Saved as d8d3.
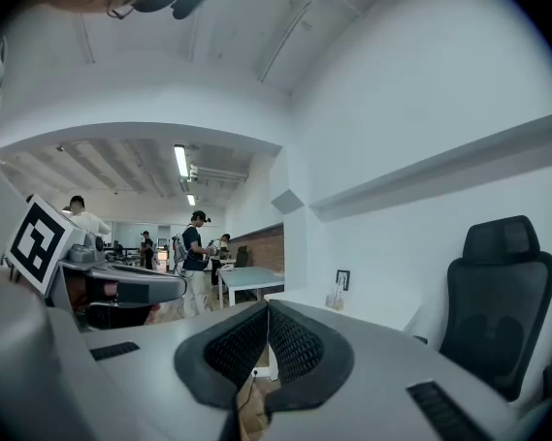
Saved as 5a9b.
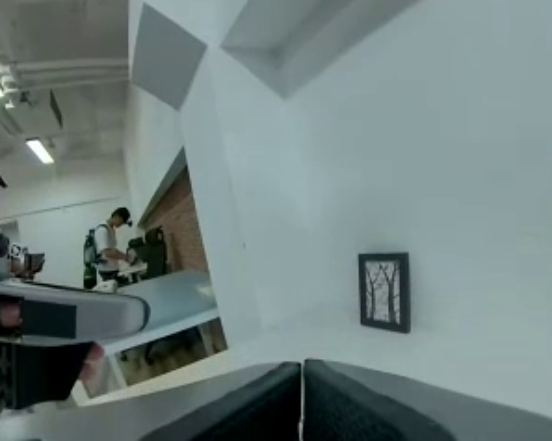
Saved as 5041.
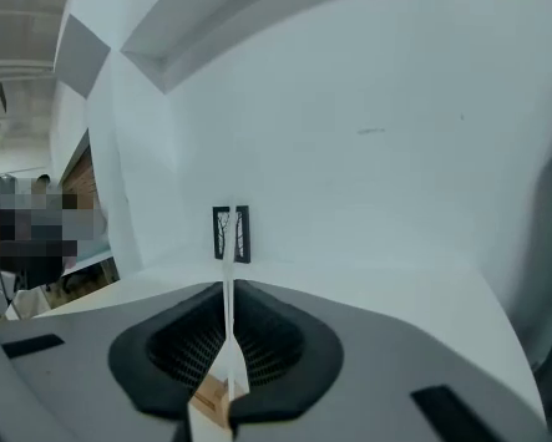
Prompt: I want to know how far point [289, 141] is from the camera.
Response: 1.3 feet

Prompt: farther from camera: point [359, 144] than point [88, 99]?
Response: No

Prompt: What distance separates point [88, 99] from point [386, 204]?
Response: 3.8 feet

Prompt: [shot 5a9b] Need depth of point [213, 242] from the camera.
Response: 2.9 feet

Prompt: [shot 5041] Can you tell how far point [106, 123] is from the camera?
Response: 1.3 feet

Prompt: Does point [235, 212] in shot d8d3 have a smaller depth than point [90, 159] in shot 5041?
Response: No

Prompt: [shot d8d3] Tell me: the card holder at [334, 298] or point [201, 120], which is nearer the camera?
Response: The card holder at [334, 298]

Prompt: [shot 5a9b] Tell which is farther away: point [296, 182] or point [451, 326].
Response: Point [296, 182]

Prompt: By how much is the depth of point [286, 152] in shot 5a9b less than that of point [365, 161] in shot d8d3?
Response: 0.4 feet

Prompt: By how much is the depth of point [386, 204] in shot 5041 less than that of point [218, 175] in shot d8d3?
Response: 9.7 feet

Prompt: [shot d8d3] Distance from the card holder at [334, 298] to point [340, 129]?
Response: 3.9 feet

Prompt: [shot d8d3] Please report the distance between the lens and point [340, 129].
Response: 3.3 feet

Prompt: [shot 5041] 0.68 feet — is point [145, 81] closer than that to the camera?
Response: No

